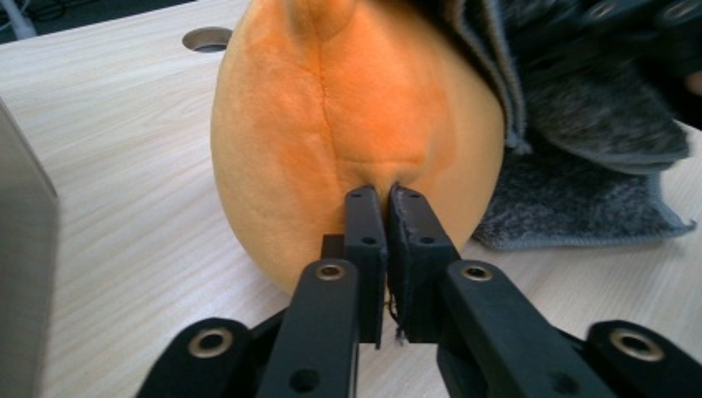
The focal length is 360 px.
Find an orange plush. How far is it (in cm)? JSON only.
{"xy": [348, 116], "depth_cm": 10.4}
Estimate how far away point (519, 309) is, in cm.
6.1
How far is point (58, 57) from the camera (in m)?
0.294
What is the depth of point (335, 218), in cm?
10.6
